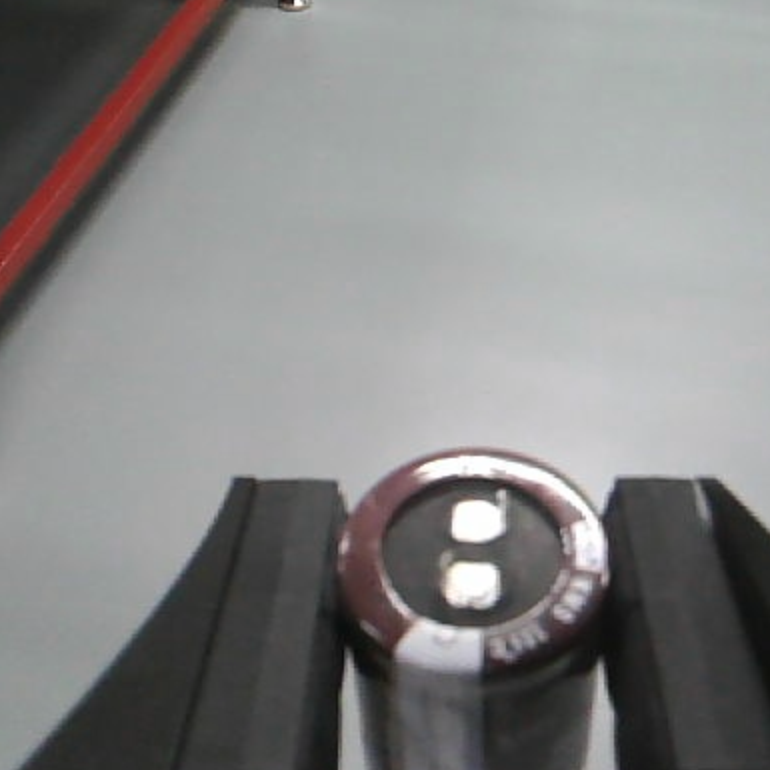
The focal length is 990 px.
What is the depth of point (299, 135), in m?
1.84
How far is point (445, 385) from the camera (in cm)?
145.9
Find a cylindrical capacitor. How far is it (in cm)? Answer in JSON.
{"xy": [471, 587], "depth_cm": 11.6}
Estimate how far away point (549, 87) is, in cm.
194.7
